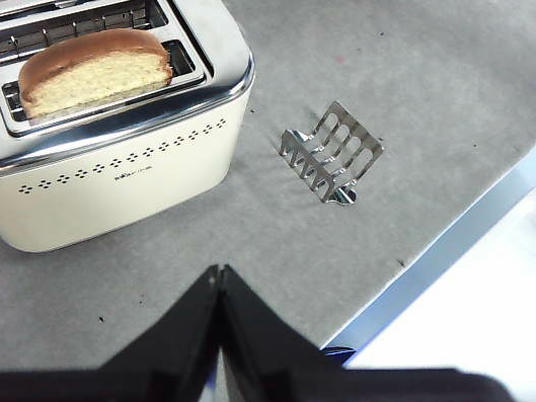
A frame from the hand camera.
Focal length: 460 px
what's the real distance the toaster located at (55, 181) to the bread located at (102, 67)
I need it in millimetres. approximately 91 mm
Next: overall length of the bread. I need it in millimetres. approximately 102 mm
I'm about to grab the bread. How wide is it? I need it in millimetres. approximately 46 mm
